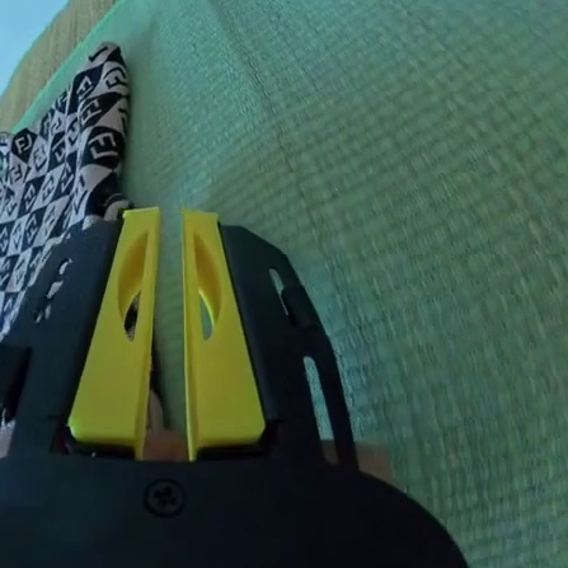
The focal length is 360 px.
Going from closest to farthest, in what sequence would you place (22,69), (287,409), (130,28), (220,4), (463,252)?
(287,409)
(463,252)
(220,4)
(130,28)
(22,69)

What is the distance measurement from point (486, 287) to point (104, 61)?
389 mm

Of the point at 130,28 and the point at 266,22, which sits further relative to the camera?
the point at 130,28

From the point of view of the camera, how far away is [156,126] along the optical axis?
0.870 ft

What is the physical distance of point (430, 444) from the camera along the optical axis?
0.137 meters

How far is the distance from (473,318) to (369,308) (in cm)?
4.5

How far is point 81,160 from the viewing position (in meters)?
0.258

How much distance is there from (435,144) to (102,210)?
22.4cm

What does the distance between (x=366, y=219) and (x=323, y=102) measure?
0.075 metres

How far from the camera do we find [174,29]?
28.1 centimetres

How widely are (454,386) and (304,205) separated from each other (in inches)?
4.34

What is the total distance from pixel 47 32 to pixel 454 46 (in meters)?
0.849

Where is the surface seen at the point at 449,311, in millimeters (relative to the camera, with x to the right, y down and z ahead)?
(68, 13, 144)

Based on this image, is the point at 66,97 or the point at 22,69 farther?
the point at 22,69

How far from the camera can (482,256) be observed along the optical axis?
5.57 inches

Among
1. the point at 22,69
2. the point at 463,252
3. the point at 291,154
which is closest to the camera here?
the point at 463,252

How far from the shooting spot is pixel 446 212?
0.496ft

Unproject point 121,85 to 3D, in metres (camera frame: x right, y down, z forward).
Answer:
(-0.152, -0.196, 0.291)

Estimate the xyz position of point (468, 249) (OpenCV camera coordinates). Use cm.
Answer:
(7.7, -1.2, 14.4)

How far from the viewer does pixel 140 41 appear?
1.034 feet

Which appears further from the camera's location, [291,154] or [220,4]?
[220,4]

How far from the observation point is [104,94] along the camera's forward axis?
0.926ft

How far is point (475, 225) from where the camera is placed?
14.4cm
